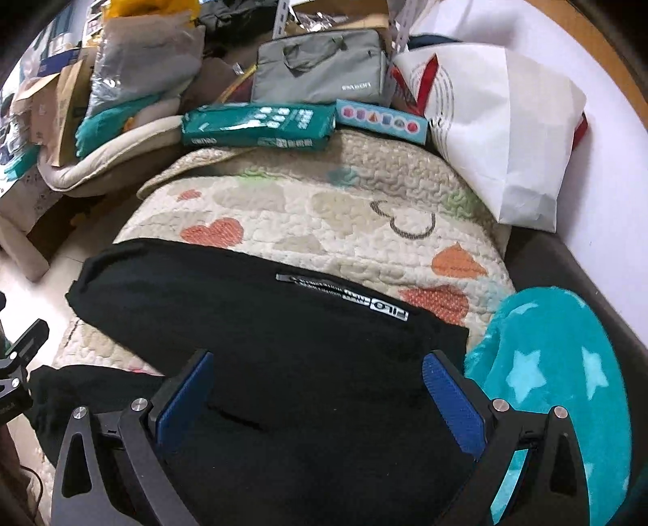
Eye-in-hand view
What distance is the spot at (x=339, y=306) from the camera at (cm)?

26.6 centimeters

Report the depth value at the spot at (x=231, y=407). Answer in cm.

17.7 centimeters

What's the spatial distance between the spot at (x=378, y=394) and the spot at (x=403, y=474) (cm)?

8.3 centimeters

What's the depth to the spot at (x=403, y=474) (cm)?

15.7 centimeters

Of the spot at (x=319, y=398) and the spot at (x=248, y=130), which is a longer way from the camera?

the spot at (x=248, y=130)

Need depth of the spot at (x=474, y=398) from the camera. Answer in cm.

6.9 centimeters

